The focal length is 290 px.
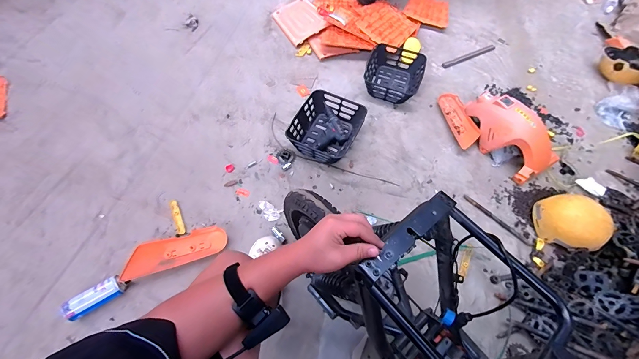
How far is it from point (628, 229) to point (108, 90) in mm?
2379

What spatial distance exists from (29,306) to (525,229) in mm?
1843

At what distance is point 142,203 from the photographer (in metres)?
1.155

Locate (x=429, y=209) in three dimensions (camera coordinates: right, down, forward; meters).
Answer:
(0.185, 0.051, 0.492)

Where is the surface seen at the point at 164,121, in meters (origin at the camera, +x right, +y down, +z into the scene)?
(-0.722, -0.271, 1.363)

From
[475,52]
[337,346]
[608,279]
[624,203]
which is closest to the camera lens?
[337,346]

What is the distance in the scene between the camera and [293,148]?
4.510 feet

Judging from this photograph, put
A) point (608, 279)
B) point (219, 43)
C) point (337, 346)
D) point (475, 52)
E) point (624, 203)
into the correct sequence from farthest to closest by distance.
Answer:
point (475, 52), point (219, 43), point (624, 203), point (608, 279), point (337, 346)

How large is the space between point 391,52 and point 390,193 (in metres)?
0.894

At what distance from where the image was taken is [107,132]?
1270 millimetres

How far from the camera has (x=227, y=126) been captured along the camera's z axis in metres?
1.394

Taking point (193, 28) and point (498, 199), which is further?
point (193, 28)

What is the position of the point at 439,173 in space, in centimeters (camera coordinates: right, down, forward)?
(55.0, -2.6, 134.0)

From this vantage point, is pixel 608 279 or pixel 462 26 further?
pixel 462 26

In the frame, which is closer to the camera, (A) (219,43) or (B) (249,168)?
(B) (249,168)

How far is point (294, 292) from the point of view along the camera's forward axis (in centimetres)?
101.0

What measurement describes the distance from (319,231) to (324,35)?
1621 millimetres

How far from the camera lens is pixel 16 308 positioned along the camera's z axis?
929 millimetres

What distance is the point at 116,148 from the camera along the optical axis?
1242 millimetres

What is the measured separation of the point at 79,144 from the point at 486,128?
1782 mm

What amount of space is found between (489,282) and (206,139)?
1.313 metres

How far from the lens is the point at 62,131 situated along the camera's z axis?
1.226 m

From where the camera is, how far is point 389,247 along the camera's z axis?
0.455 metres
